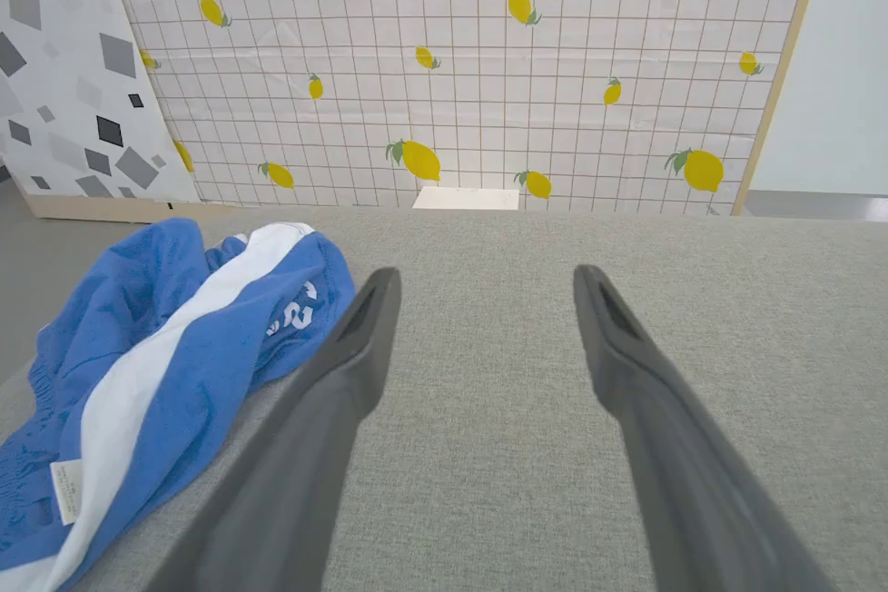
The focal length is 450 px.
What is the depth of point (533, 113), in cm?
87.7
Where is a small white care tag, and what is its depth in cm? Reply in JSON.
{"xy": [67, 489], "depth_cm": 18.9}
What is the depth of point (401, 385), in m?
0.27
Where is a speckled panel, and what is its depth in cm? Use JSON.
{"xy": [27, 66], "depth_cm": 94.2}
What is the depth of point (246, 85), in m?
0.92
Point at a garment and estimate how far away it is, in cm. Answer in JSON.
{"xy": [154, 384], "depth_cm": 21.6}
